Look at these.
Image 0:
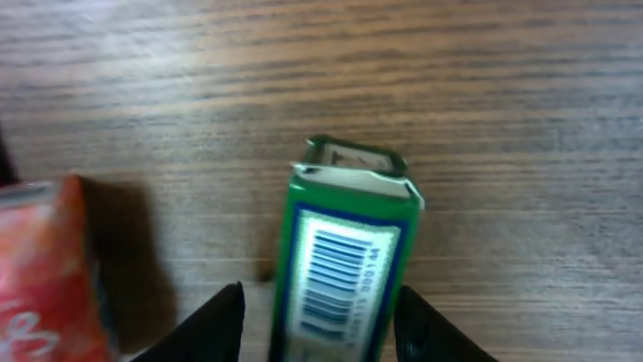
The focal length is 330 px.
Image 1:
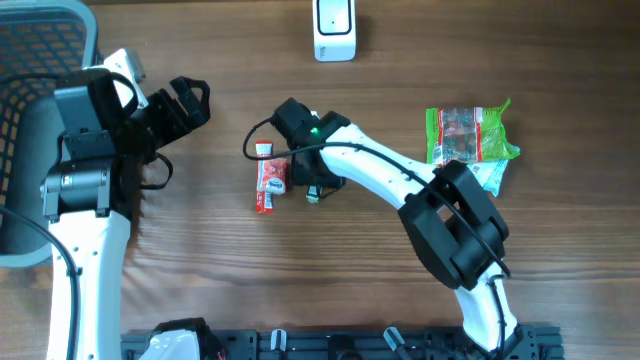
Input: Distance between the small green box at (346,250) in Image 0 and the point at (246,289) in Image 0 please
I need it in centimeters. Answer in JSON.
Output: {"value_cm": 5.9}
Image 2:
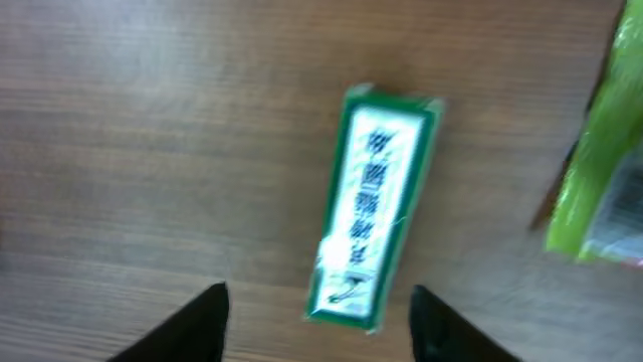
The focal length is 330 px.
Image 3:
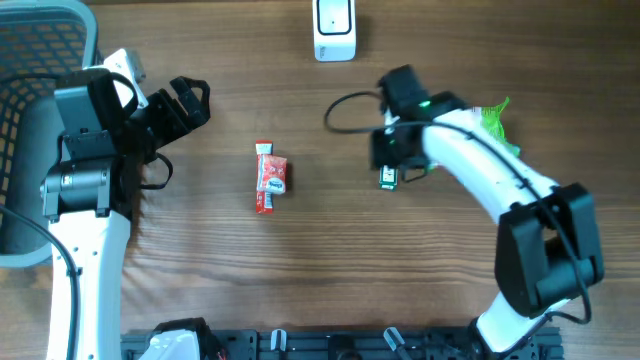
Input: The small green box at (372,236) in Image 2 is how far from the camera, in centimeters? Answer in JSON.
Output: {"value_cm": 12.6}
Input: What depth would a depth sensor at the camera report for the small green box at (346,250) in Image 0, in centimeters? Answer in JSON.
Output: {"value_cm": 5.9}
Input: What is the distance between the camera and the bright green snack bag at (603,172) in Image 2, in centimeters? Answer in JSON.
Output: {"value_cm": 12.2}
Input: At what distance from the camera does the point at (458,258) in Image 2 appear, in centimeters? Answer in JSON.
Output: {"value_cm": 15.0}
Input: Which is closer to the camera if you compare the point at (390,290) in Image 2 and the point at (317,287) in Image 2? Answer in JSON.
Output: {"value": "point at (317,287) in Image 2"}
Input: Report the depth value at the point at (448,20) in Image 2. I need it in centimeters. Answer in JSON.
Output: {"value_cm": 12.2}
